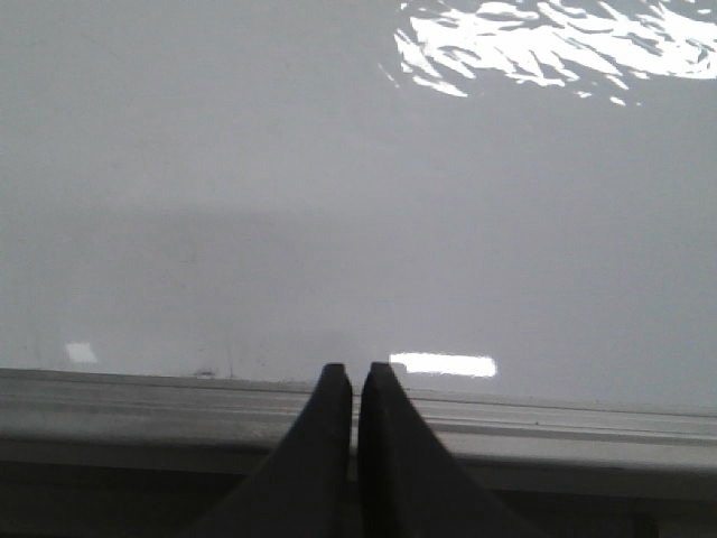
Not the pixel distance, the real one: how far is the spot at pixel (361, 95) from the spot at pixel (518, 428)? 11.3 centimeters
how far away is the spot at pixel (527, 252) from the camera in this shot 17.2 centimeters
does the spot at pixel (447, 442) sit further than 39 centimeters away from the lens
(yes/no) no
